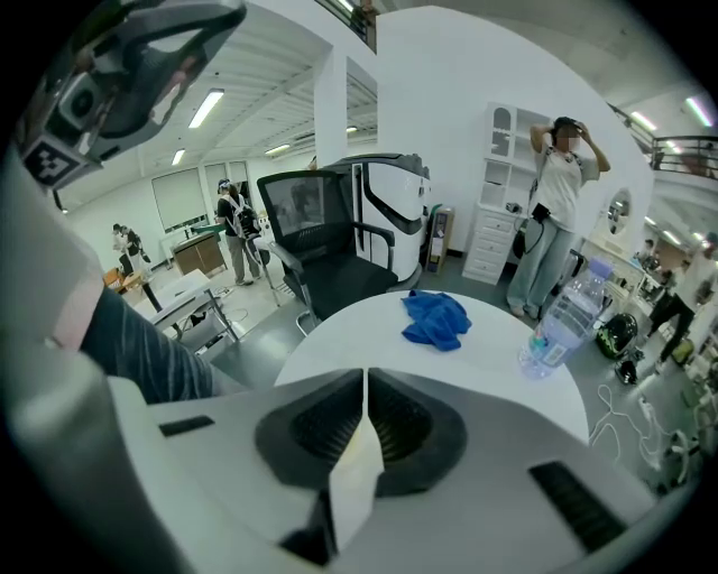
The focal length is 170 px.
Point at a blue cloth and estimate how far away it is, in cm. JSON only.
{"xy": [436, 318], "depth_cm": 26.2}
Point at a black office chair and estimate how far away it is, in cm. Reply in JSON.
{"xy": [325, 242], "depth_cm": 98.3}
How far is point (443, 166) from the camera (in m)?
1.641
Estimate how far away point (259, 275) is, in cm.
228.8
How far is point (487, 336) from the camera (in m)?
0.265
